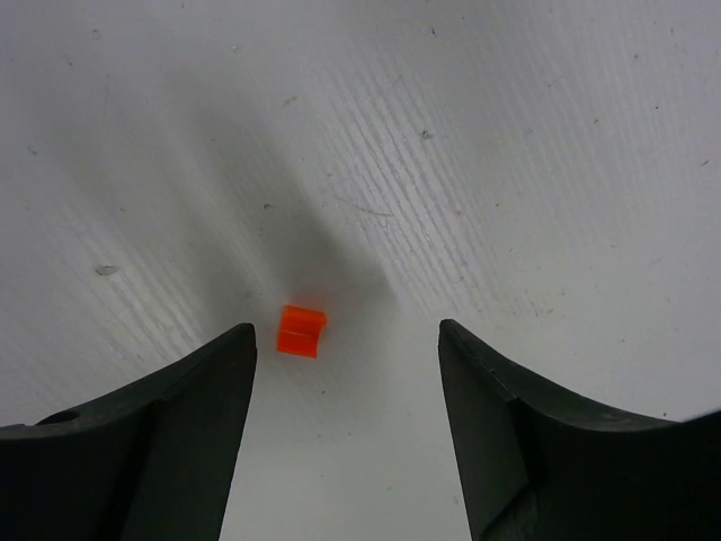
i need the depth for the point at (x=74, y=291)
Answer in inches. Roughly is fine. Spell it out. six inches
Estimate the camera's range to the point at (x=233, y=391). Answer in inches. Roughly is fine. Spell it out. five inches
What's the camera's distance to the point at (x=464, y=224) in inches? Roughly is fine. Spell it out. seven inches
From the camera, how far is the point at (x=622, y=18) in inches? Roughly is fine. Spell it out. seven inches
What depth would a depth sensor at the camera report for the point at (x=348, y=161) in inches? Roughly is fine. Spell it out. six inches
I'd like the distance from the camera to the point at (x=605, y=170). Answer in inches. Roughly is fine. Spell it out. seven inches
